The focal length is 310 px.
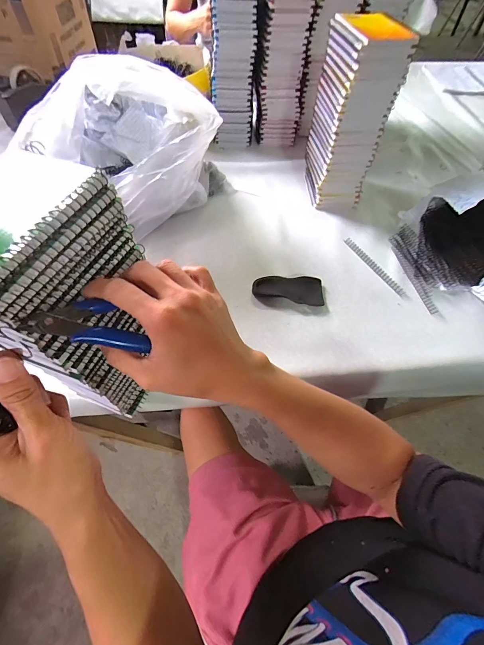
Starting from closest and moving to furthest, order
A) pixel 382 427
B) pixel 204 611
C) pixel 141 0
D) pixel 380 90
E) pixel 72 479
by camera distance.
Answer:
pixel 72 479 < pixel 382 427 < pixel 204 611 < pixel 380 90 < pixel 141 0

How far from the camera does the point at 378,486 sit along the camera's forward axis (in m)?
0.28

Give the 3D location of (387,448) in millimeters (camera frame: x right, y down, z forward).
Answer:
(129, 112, 276)

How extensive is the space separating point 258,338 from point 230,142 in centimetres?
56.2

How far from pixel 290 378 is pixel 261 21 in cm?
73.1

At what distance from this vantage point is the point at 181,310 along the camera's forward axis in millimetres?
209

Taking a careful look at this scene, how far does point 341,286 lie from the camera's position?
0.54 meters

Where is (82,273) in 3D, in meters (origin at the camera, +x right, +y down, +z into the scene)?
(-0.125, -0.038, 0.245)

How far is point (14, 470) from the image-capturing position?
180 millimetres

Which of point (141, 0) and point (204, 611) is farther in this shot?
point (141, 0)

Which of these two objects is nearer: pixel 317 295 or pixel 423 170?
pixel 317 295

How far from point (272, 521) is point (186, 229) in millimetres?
523

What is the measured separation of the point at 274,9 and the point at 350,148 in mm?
307

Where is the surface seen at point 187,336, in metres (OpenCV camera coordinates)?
(-0.036, 0.009, 0.209)

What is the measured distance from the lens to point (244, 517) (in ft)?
1.46

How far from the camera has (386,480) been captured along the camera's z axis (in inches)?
10.77

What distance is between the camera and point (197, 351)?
0.21 meters

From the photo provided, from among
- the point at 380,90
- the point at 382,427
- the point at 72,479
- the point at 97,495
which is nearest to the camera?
the point at 72,479

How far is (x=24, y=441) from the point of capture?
0.614ft

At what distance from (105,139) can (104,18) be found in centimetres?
191.9

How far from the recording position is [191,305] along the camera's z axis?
0.702 ft

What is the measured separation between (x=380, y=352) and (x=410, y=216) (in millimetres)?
306

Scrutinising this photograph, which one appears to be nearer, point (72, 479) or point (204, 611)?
point (72, 479)
